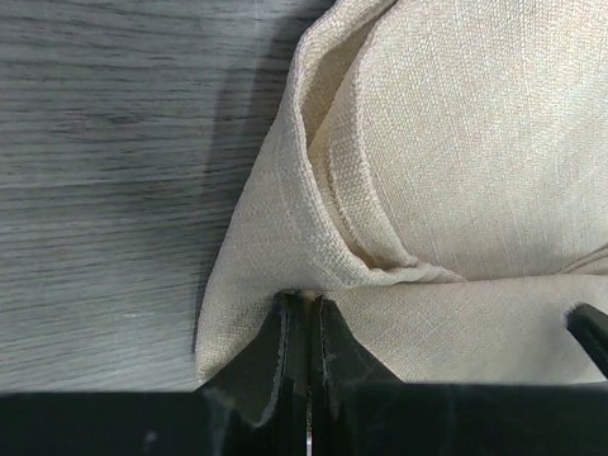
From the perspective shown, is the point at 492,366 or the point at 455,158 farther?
the point at 492,366

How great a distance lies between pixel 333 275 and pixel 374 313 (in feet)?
0.083

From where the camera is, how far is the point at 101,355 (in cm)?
13.6

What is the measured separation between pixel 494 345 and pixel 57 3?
164 millimetres

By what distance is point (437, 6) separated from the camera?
11.9 cm

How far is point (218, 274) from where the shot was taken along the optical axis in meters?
0.134

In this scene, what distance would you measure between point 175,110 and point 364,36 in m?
0.047

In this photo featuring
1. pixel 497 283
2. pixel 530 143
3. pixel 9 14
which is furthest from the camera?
pixel 497 283

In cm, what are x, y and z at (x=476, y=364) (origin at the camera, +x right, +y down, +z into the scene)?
(6.2, 4.9, 17.4)

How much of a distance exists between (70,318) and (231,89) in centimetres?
7.0

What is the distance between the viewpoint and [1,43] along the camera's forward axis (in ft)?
0.290

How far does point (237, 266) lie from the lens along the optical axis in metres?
0.133

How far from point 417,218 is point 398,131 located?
3.4 cm

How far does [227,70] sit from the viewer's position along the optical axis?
107mm

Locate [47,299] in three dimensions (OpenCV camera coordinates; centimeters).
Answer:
(-6.1, 1.7, 12.0)

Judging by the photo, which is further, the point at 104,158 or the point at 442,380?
the point at 442,380

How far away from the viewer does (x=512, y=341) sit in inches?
7.08

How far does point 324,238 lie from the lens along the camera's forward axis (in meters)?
0.126

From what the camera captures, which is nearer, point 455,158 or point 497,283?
point 455,158

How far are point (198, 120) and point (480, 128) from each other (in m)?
0.085

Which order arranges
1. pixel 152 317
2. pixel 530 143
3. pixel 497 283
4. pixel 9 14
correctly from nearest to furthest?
pixel 9 14, pixel 152 317, pixel 530 143, pixel 497 283

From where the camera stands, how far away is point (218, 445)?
32 mm

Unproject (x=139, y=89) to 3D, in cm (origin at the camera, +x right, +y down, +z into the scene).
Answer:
(-3.3, -2.8, 10.2)
